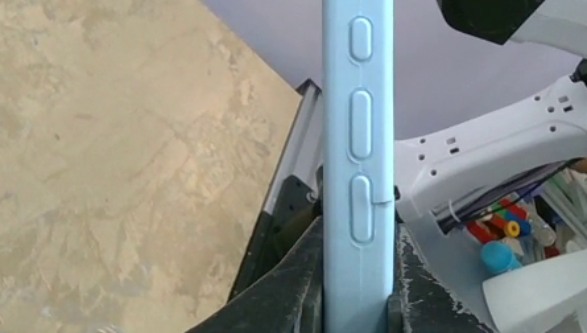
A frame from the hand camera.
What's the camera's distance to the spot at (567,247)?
123.4 cm
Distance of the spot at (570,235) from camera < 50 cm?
nope
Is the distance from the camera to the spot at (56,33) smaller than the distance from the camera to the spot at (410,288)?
nope
